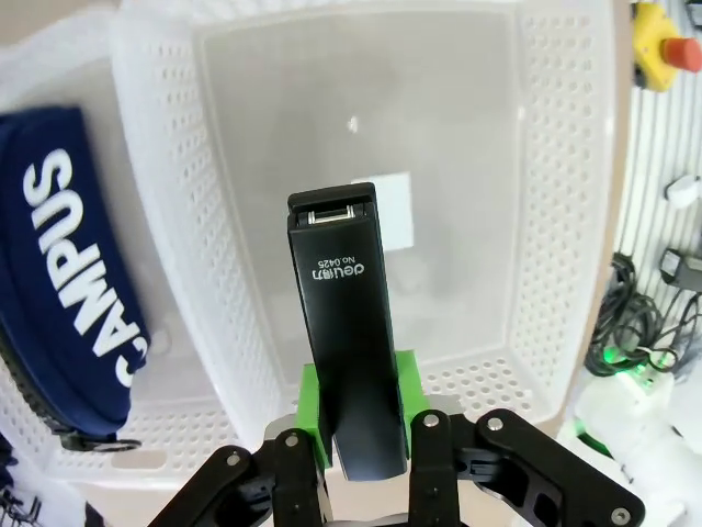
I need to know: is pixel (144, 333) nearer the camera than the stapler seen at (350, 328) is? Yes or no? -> no
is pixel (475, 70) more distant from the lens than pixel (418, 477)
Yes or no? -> yes
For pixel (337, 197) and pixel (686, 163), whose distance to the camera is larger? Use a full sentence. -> In terms of distance to the camera, between pixel (337, 197) and pixel (686, 163) the larger belongs to pixel (686, 163).
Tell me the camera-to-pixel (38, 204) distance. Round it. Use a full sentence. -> From the viewpoint of this photo, pixel (38, 204) is 15 centimetres away.
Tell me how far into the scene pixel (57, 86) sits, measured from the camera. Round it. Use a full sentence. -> In camera coordinates, pixel (57, 86) has a depth of 17 centimetres.
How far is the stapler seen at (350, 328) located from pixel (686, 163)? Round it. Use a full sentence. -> The 3D distance between the stapler seen at (350, 328) and pixel (686, 163) comes to 57 centimetres.
